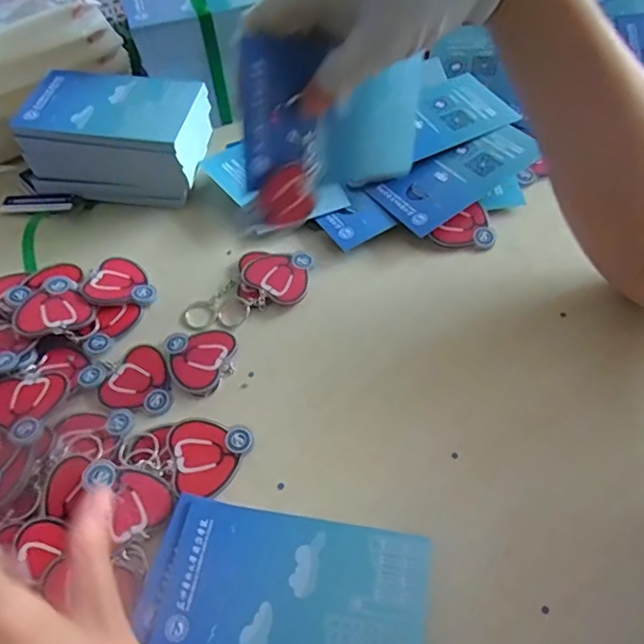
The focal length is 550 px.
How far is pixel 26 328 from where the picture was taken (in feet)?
1.262

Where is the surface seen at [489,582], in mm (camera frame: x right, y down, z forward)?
(91, 142, 298)

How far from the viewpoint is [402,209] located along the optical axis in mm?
437

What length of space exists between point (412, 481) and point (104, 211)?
13.83 inches

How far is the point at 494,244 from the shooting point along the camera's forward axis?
1.404 ft

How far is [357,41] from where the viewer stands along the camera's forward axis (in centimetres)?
27.8

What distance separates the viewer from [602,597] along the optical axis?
29.0 centimetres

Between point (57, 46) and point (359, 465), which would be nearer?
point (359, 465)

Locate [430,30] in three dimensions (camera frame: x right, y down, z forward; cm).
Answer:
(5.2, -13.9, 26.1)

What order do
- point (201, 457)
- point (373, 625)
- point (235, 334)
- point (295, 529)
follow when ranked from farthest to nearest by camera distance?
1. point (235, 334)
2. point (201, 457)
3. point (295, 529)
4. point (373, 625)

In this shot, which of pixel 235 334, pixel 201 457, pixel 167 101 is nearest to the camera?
pixel 201 457

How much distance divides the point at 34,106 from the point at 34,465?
0.952 feet

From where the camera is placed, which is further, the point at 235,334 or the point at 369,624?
the point at 235,334

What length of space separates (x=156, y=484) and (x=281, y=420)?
3.35 inches

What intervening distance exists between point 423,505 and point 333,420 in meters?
0.078

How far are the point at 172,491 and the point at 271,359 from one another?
0.109m

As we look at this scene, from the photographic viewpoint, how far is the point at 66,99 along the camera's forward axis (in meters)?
0.451

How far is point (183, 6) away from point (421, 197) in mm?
260

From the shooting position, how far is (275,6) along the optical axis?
26.9 centimetres

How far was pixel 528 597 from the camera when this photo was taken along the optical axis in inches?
11.51

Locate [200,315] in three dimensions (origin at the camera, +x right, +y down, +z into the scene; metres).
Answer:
(-0.091, -0.005, 0.409)

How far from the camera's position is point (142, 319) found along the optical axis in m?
0.407

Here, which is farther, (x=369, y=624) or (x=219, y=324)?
(x=219, y=324)
